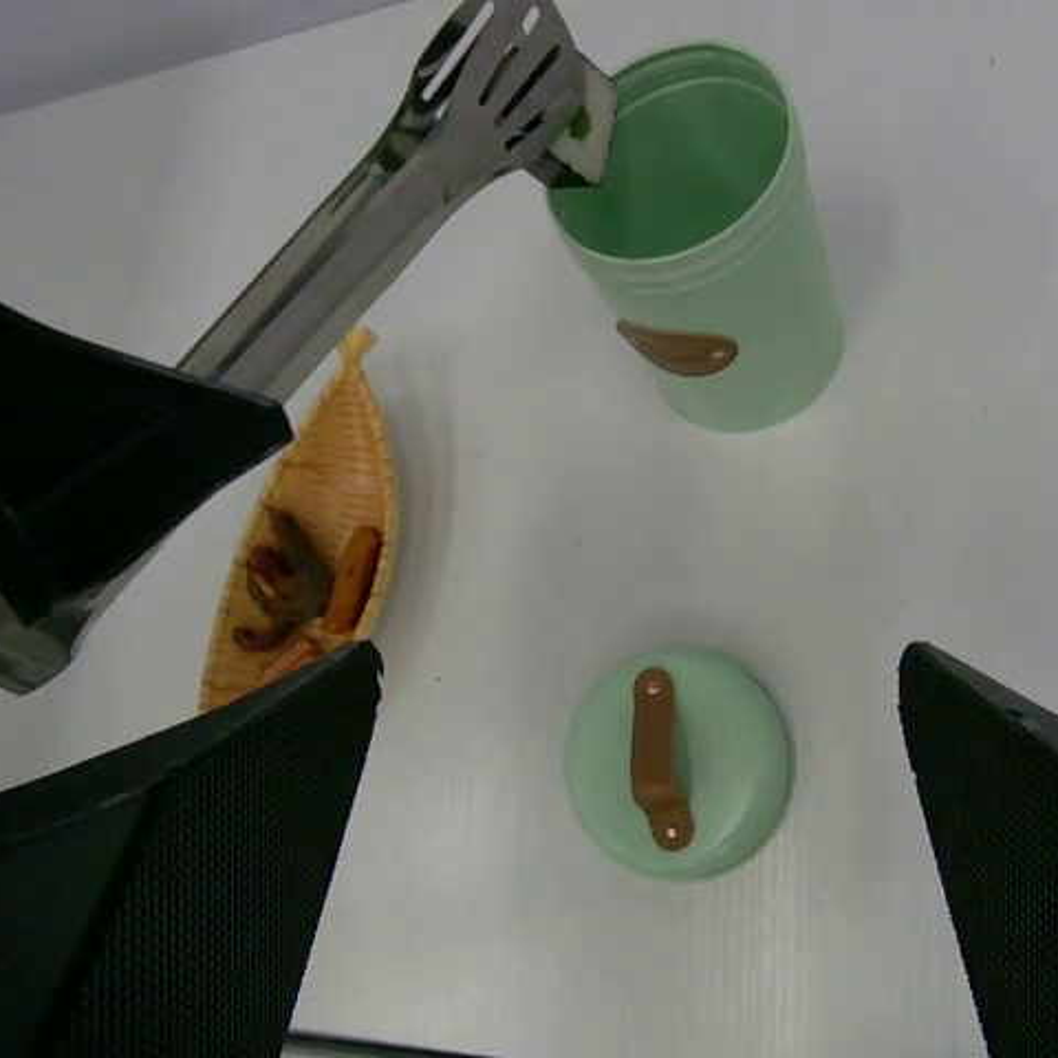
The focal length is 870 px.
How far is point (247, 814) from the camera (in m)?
0.10
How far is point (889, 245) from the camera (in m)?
0.47
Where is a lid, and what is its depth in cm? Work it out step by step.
Location: (679, 759)
Endpoints: (596, 683), (760, 847)
Size in the image = √((760 − 596)² + (847 − 683)²) = 232 px
True size ≈ 10.7 cm
Distance = focal length × true size ÷ size in the image = 870 × 10.7 ÷ 232 = 40.1 cm
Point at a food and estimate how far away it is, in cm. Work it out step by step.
Location: (360, 552)
Endpoints: (339, 633), (370, 525)
Size in the image = √((370 − 339)² + (633 − 525)²) = 112 px
True size ≈ 6.3 cm
Distance = focal length × true size ÷ size in the image = 870 × 6.3 ÷ 112 = 48.9 cm
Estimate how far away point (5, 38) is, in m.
0.73
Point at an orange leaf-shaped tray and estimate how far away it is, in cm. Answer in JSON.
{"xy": [331, 479], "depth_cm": 52.0}
